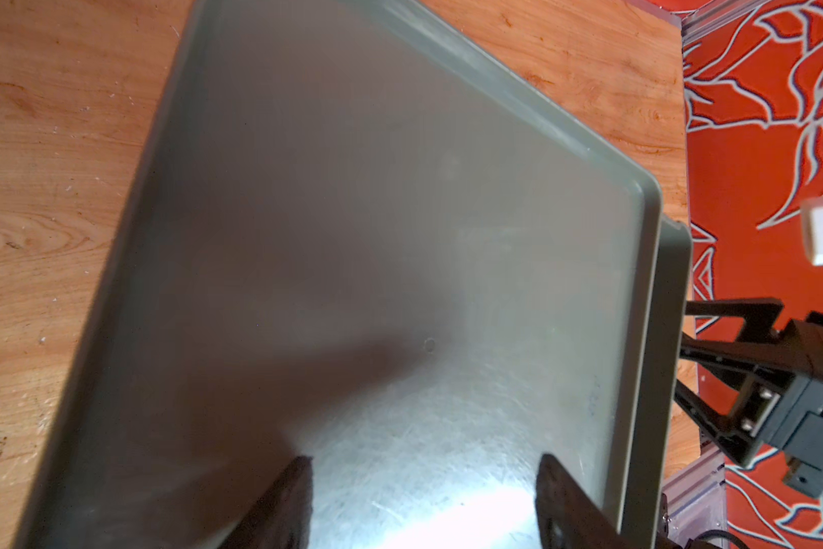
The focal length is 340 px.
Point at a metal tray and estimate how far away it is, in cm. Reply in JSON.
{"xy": [376, 284], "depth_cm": 11.1}
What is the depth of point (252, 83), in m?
0.095
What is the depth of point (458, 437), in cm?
12.4
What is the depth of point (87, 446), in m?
0.078
